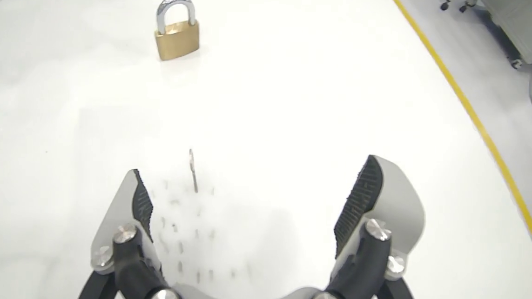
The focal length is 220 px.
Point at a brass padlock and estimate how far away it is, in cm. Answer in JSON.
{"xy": [177, 39], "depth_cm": 21.8}
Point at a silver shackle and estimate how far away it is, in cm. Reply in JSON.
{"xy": [172, 0], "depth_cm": 18.3}
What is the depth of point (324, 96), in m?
0.254
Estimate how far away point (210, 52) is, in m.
0.247
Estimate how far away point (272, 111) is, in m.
0.235
